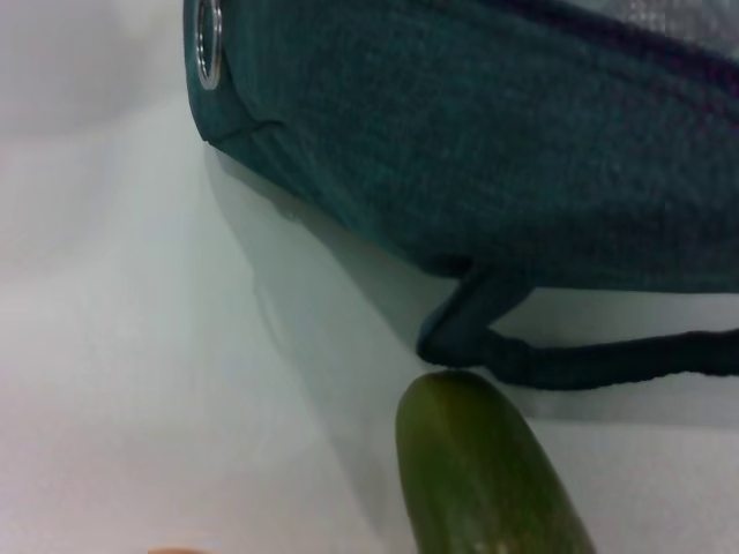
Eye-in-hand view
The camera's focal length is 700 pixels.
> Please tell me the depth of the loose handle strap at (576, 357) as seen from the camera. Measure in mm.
237 mm
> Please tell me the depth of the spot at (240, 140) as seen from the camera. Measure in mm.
204 mm
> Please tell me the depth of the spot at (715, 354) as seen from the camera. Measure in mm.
227 mm
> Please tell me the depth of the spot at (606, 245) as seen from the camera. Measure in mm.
140 mm
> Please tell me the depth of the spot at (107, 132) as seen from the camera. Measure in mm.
268 mm
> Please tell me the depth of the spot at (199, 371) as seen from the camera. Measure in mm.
235 mm
